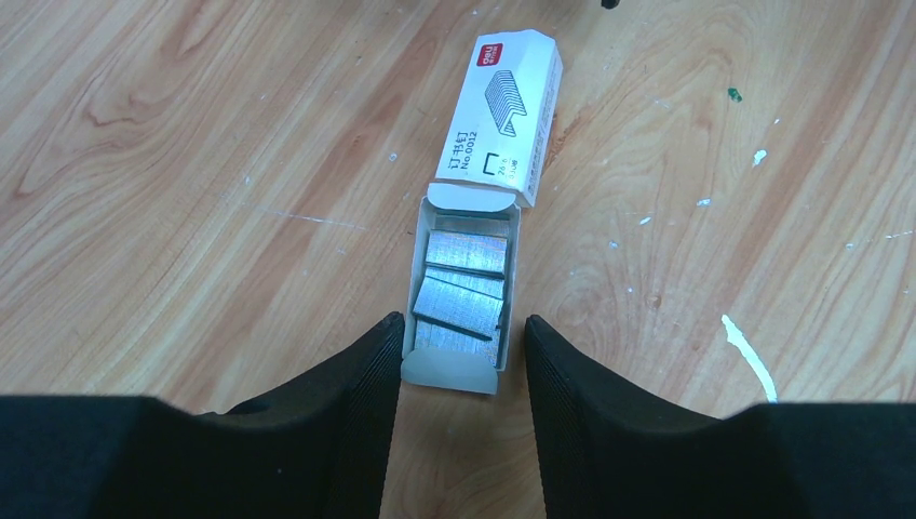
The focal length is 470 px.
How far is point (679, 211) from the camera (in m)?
0.16
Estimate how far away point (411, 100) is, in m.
0.18
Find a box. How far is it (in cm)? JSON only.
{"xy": [490, 161], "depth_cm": 14.6}
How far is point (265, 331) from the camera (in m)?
0.16
